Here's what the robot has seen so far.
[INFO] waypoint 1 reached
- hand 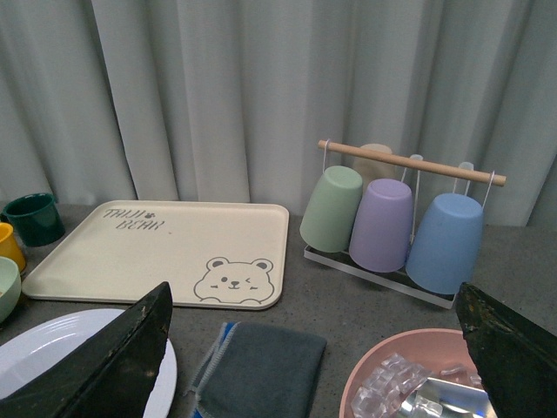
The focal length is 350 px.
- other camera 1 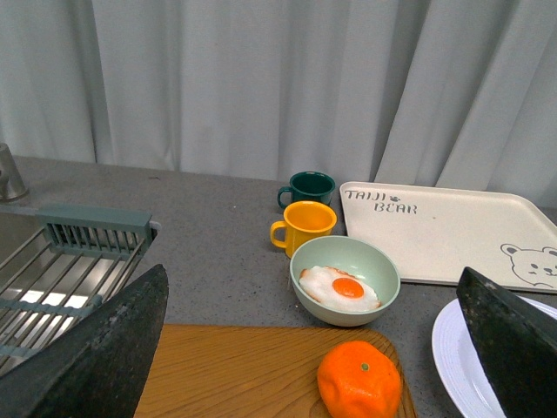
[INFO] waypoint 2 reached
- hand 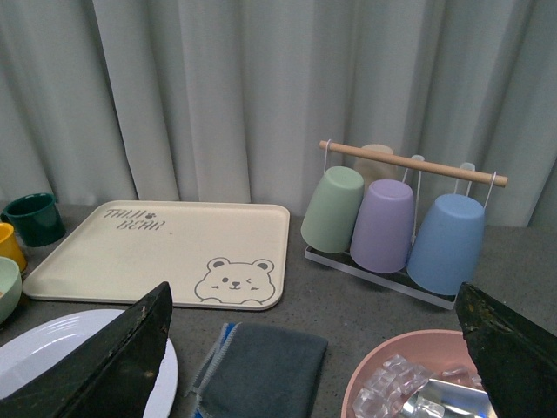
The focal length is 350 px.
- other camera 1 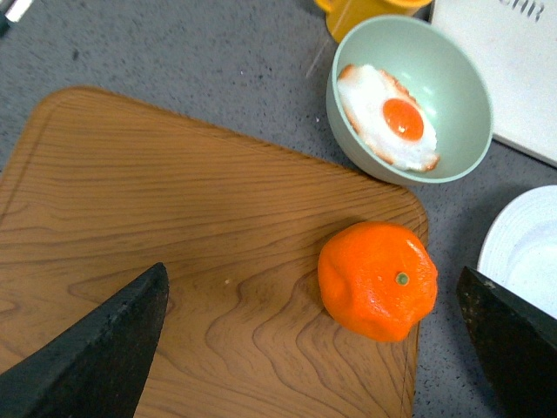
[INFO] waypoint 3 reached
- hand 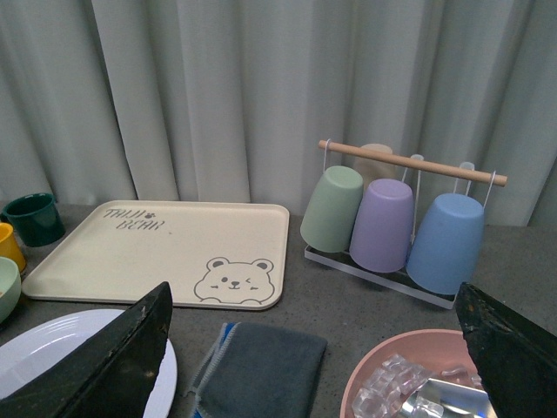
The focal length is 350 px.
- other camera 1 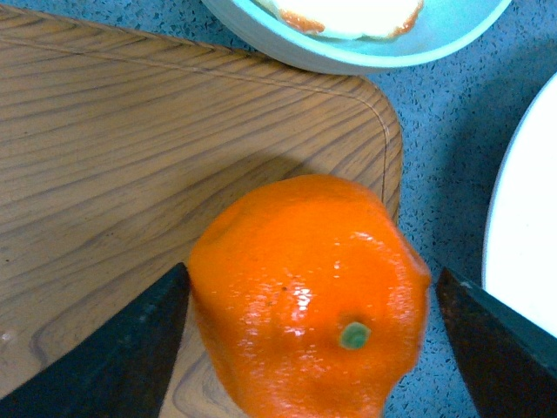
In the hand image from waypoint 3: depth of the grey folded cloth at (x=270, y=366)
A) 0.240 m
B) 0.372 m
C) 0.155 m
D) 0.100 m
B) 0.372 m
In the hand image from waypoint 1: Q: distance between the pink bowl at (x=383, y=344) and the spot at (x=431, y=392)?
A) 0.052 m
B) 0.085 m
A) 0.052 m
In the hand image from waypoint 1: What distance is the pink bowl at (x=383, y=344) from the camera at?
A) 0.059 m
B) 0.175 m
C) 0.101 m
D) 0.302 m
D) 0.302 m
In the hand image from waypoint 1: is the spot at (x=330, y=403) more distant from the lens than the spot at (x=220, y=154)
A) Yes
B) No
B) No
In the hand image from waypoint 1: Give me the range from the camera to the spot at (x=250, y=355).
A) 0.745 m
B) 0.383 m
B) 0.383 m
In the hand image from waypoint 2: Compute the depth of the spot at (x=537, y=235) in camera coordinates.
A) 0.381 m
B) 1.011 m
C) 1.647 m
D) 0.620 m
D) 0.620 m
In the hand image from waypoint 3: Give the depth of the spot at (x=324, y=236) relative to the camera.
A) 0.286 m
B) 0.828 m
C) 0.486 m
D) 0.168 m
C) 0.486 m
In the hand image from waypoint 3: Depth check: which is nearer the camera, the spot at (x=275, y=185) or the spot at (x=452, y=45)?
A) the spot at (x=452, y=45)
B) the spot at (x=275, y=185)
A) the spot at (x=452, y=45)
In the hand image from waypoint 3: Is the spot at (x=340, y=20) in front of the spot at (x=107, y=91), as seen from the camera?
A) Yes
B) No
A) Yes
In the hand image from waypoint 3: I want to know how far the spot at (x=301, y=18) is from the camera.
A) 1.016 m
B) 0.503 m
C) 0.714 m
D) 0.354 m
B) 0.503 m
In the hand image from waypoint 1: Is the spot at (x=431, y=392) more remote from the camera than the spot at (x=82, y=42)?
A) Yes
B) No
B) No
